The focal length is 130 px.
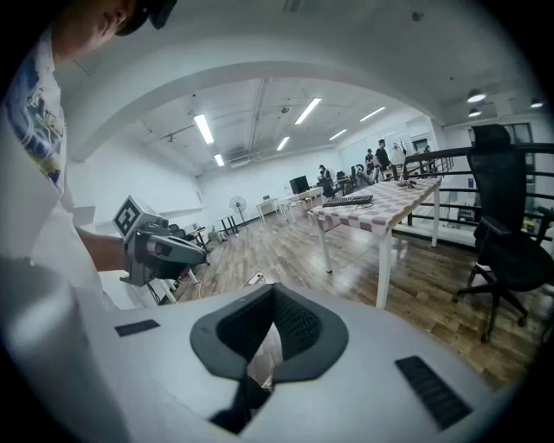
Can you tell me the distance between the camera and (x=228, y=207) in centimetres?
638.9

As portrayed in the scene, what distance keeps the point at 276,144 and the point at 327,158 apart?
3124mm

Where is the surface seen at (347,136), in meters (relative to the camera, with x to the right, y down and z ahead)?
(3.899, -4.561, 5.900)

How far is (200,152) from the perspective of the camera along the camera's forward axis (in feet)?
13.433

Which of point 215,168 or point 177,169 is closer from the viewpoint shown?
point 177,169

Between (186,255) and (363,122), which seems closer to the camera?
(186,255)

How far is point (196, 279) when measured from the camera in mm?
2212

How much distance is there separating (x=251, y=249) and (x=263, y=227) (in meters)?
1.846

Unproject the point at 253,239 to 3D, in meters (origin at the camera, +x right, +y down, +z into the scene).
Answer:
(-0.644, 0.548, 3.676)

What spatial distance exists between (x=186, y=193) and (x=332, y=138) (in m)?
7.700

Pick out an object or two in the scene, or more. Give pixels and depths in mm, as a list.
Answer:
- keyboard [348,200]: 1021 mm

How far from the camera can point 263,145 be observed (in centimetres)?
598.5

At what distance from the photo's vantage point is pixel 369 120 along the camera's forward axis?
14.331 ft

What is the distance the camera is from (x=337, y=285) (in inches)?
47.11

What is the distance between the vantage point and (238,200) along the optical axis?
6.333 metres

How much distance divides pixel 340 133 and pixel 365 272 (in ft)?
23.474

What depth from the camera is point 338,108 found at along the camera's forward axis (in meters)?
4.048

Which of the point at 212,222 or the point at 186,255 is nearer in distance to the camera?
the point at 186,255
